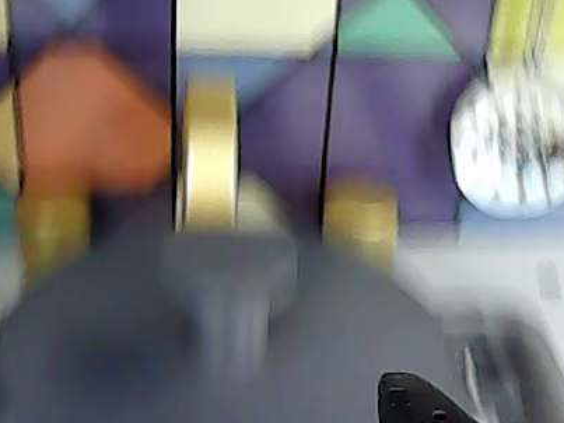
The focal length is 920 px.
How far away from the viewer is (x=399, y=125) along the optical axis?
0.355 m

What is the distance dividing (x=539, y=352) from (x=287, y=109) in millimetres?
130

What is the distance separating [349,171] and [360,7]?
6.7 cm

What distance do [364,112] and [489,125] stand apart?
0.047 metres

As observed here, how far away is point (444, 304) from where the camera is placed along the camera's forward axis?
355mm

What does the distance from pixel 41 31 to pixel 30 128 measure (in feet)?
0.127

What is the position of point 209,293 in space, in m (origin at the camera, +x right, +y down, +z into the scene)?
(-0.018, 0.020, 0.223)

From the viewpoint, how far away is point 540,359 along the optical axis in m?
0.332

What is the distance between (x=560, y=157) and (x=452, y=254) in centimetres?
6.3

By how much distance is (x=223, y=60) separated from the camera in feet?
1.093

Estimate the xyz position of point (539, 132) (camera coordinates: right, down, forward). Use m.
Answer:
(0.097, -0.030, 0.344)

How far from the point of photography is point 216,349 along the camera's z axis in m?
0.233

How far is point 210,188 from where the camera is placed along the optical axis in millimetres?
275

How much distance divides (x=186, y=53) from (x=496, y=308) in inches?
6.02

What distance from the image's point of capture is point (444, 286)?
1.200 ft

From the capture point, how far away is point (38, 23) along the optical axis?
319mm

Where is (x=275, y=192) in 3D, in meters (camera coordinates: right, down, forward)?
(-0.003, -0.007, 0.364)

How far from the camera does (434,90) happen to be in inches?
13.71
